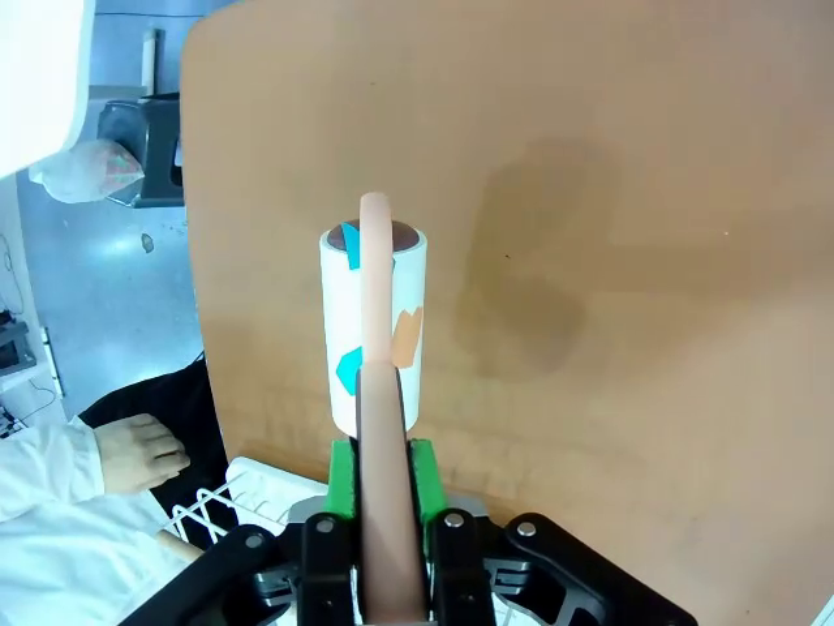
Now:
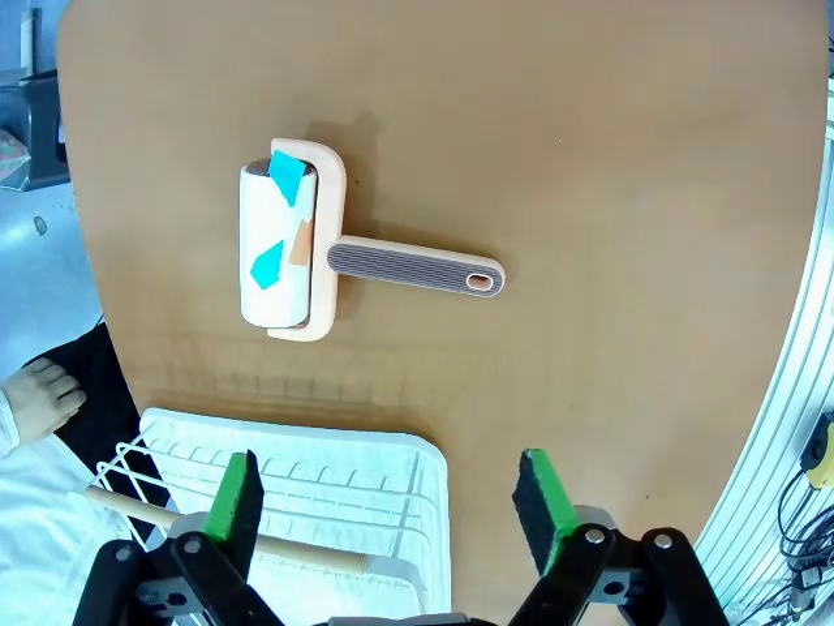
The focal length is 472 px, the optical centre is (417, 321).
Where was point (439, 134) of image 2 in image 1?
[601, 214]
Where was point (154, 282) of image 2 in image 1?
[263, 332]
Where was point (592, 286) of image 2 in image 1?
[741, 396]
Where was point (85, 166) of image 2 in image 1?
[199, 198]
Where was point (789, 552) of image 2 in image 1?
out of view
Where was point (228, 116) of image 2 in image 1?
[363, 167]
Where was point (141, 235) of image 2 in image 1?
[254, 281]
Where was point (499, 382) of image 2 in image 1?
[626, 488]
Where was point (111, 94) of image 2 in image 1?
[232, 126]
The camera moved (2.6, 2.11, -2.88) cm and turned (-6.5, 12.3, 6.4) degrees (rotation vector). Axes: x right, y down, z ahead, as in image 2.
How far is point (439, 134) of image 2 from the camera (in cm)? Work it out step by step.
In image 1: (601, 214)
Lens distortion: too large to triangulate
Depth ≈ 28.0 cm
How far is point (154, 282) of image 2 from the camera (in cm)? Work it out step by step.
In image 1: (263, 332)
Lens distortion: too large to triangulate
Depth ≈ 37.8 cm
